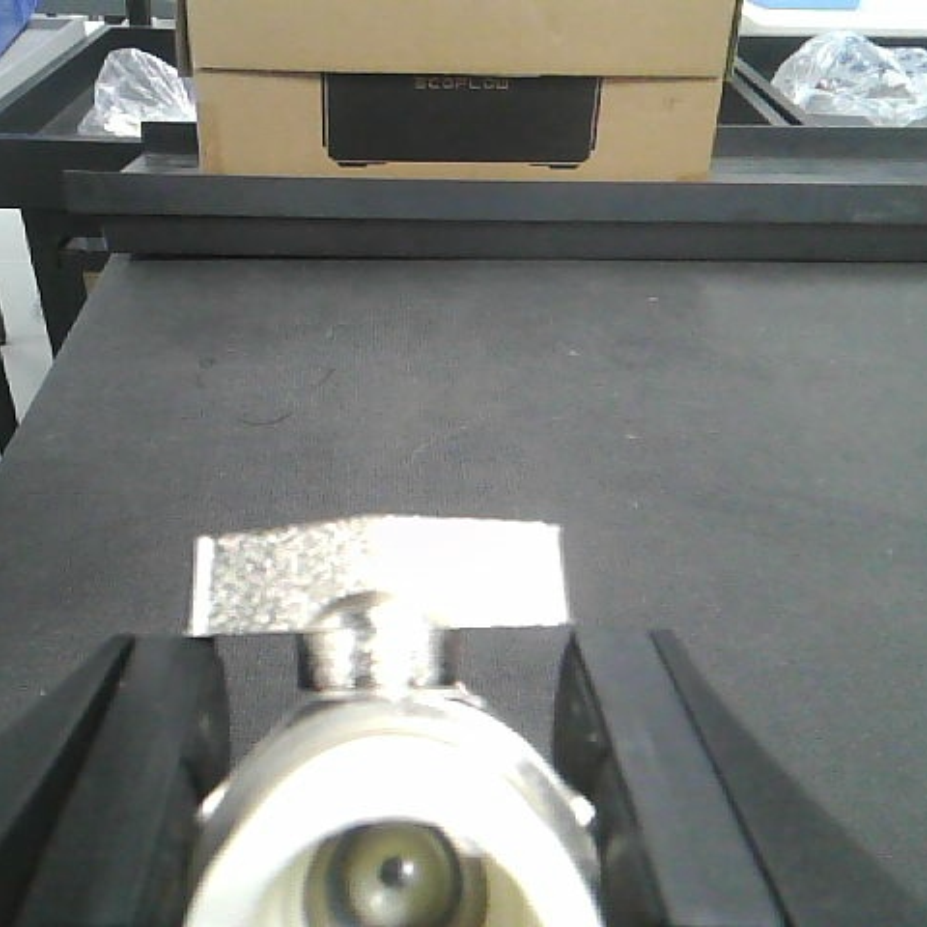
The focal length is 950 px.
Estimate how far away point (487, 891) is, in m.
0.09
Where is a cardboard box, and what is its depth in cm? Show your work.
Position in the image: (456, 80)
Endpoints: (197, 89), (721, 89)
Size in the image = 721 - 197 = 524 px
Real size ≈ 44.8 cm
Depth = focal length · real size / size in the image = 950 · 44.8 / 524 = 81.2 cm
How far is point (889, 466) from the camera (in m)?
0.64
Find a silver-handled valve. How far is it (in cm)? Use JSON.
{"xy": [394, 858], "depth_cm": 9.8}
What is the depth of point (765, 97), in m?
1.29
